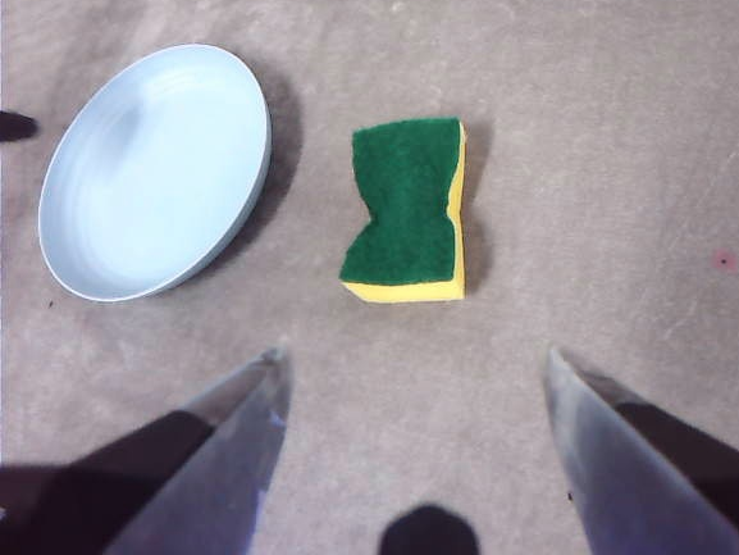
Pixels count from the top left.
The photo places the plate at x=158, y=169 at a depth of 43 centimeters.
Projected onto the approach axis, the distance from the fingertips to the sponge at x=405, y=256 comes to 17 centimeters.
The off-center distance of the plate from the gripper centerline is 19 centimeters to the left.
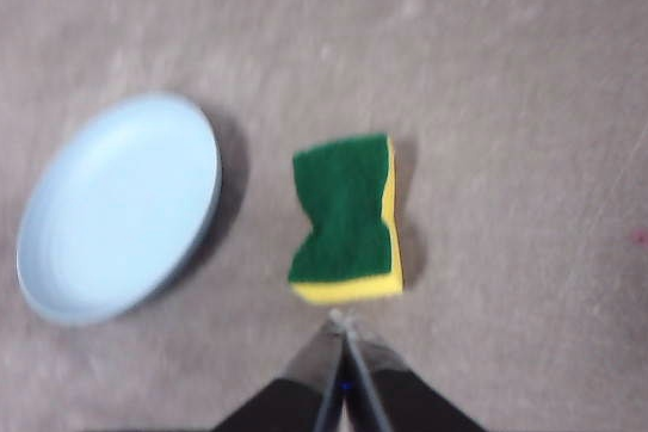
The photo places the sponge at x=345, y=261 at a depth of 31 centimeters.
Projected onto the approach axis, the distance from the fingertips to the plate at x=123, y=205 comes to 31 centimeters.
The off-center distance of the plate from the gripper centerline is 18 centimeters to the left.
